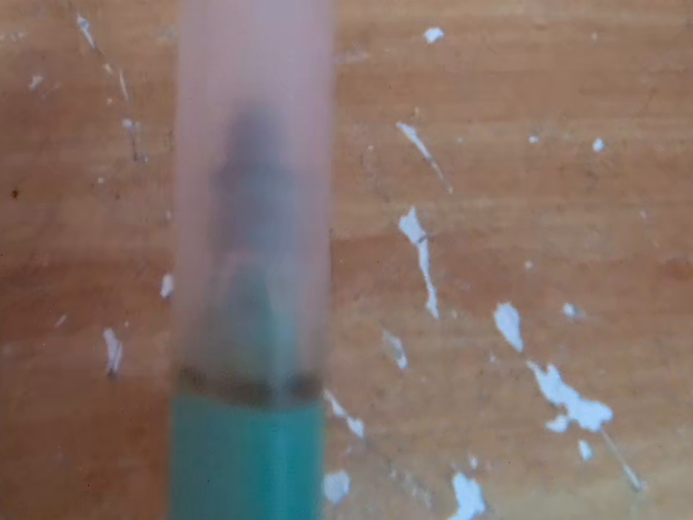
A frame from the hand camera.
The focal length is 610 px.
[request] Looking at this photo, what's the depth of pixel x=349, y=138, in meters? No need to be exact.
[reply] about 0.14 m
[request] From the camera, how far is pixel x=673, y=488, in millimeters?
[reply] about 154 mm
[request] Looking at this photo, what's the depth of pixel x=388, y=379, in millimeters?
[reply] about 136 mm
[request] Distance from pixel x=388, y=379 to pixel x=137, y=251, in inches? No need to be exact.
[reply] about 2 in
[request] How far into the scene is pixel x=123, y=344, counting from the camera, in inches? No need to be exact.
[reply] about 5 in
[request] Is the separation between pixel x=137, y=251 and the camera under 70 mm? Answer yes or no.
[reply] no
